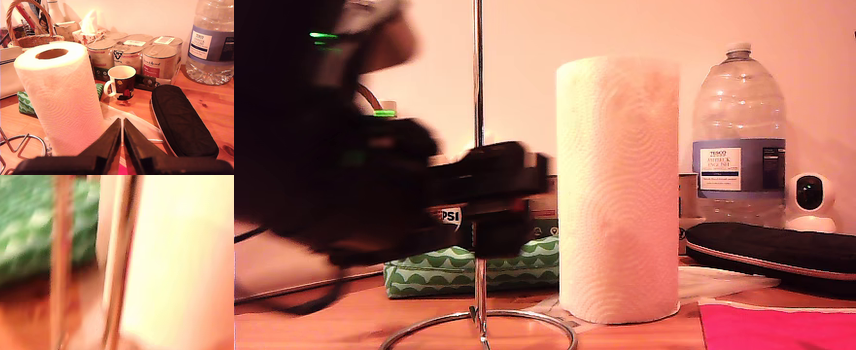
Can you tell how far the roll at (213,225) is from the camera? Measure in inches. Approximately 7.3 inches
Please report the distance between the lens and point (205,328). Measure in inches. Approximately 8.8 inches
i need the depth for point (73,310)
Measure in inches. Approximately 10.7 inches
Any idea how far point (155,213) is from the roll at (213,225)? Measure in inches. Approximately 1.1 inches
